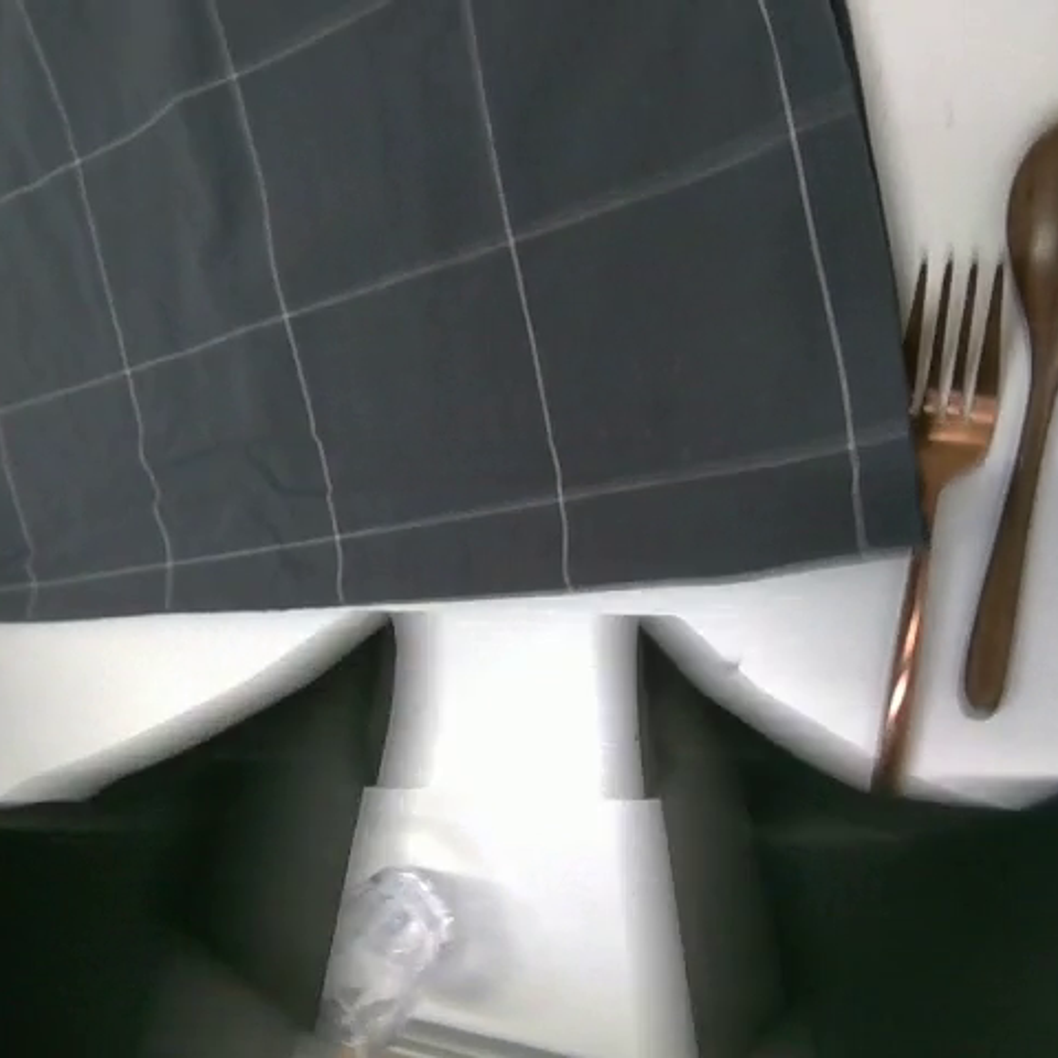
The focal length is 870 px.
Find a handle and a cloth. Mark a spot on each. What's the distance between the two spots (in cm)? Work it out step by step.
Handle: pixel (995, 622), depth ≈ 24.0 cm
Cloth: pixel (309, 303), depth ≈ 32.0 cm
Offset across the image ≈ 23.9 cm
Depth offset = 32.0 - 24.0 = 8.0 cm
Straight-line distance = sqrt(offset across the image^2 + depth offset^2) = sqrt(23.9^2 + 8.0^2) = 25.2 cm
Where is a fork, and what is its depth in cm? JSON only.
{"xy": [955, 386], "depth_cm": 23.2}
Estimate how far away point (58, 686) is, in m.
0.444
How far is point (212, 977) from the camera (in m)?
0.063
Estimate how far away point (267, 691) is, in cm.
37.7
